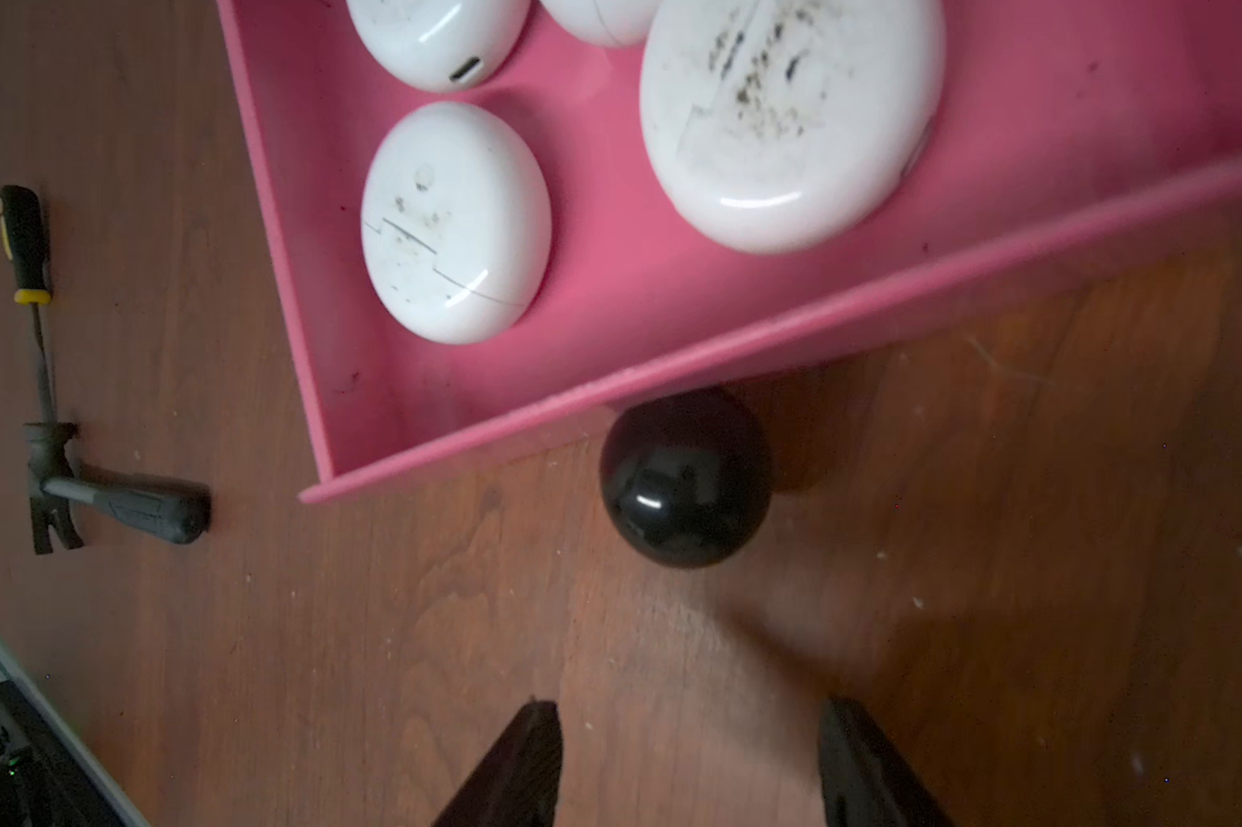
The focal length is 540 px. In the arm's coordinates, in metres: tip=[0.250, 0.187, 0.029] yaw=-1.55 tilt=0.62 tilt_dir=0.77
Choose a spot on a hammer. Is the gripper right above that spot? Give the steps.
Hammer: pixel (116, 495)
Going straight down, the gripper lands at: (749, 681)
Offset right in the image ≈ -0.294 m
Offset up in the image ≈ 0.019 m
Image right, in the arm's axes = (cos(yaw), sin(yaw)) = (cos(-1.55), sin(-1.55)) = (0.021, -1.000)
Image up, in the arm's axes = (-sin(yaw), cos(yaw)) = (1.000, 0.021)
Move = offset right * image right + offset up * image up = -0.294 * (0.021, -1.000) + 0.019 * (1.000, 0.021) = (0.013, 0.294) m
Goal = tip + move = (0.250, 0.187) + (0.013, 0.294) = (0.263, 0.481) m
Distance to move = sqrt(0.013^2 + 0.294^2) = 0.294 m
Lined up (within 0.02 m)? 0.294 >= 0.02, so no
